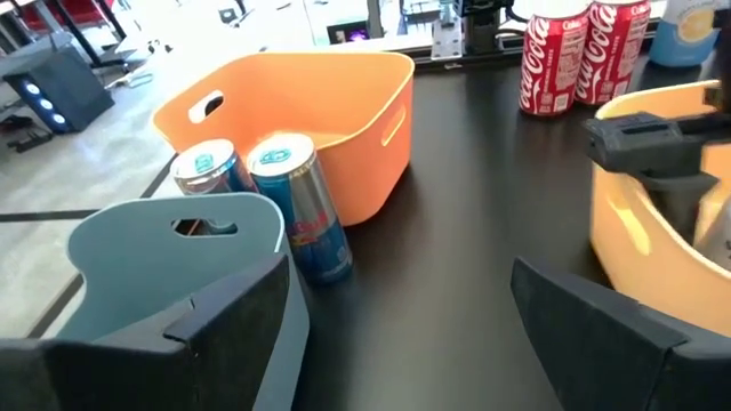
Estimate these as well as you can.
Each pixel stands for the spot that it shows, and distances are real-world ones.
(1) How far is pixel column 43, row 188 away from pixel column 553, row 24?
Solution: 298.2 cm.
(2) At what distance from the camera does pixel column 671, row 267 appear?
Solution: 22.1 cm.
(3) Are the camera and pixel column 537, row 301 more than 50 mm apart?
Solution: Yes.
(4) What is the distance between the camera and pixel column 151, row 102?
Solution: 303.5 cm.
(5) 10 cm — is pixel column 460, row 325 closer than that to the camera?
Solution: No.
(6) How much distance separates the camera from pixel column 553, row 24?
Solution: 45.4 cm.
